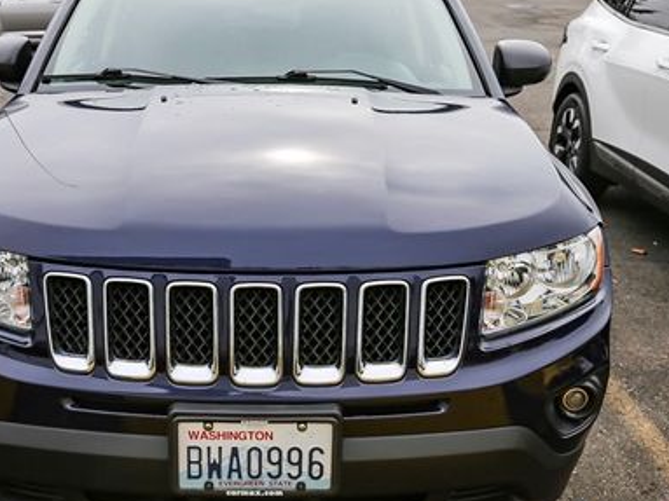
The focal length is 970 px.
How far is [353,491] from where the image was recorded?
2268 millimetres

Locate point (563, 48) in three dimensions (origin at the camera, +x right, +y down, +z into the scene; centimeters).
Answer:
(166, -148, 720)

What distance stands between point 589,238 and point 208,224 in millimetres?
998

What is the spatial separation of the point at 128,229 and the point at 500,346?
935 mm

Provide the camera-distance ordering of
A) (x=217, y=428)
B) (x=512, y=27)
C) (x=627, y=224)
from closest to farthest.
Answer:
(x=217, y=428) < (x=627, y=224) < (x=512, y=27)

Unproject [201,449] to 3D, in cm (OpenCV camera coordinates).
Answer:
(-30, 45, 219)

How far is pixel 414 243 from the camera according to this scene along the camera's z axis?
7.50 ft

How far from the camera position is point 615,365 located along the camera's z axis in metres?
4.33

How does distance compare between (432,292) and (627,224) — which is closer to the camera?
(432,292)

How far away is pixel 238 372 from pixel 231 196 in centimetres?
45

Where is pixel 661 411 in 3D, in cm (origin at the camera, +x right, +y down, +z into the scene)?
(128, 63, 392)

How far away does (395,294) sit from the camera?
7.43 feet

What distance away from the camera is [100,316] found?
2214 mm

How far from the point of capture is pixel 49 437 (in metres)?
2.22

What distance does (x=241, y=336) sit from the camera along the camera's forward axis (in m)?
2.23

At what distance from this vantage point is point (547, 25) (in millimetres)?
22372

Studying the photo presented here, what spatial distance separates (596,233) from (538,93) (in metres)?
9.06

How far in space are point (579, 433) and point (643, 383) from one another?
180 centimetres

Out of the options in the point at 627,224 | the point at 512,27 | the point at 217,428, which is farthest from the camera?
the point at 512,27

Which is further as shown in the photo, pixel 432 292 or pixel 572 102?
pixel 572 102

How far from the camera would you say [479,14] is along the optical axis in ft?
82.0

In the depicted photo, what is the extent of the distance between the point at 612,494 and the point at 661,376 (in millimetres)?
1083
